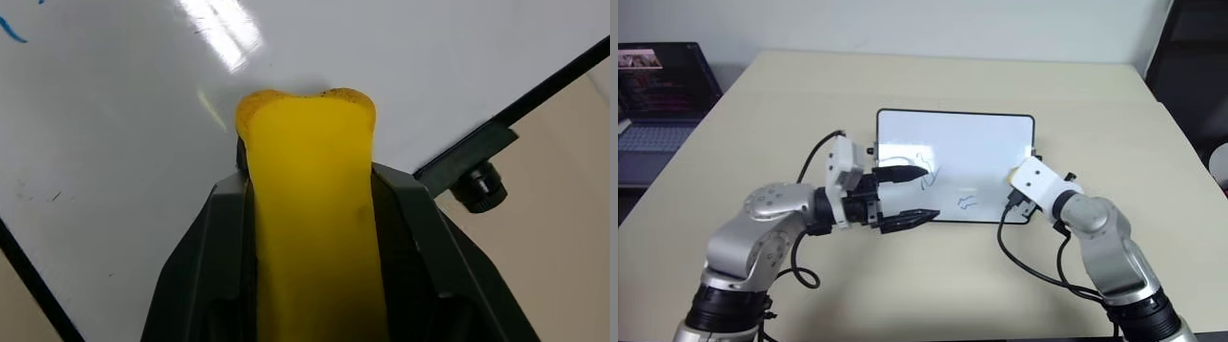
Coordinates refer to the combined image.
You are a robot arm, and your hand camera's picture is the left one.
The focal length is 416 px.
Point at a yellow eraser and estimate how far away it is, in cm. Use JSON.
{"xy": [311, 209], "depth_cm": 8.5}
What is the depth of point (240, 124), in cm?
9.4
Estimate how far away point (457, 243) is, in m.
0.067
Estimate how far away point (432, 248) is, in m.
0.066
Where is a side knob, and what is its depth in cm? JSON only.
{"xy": [481, 184], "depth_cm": 11.5}
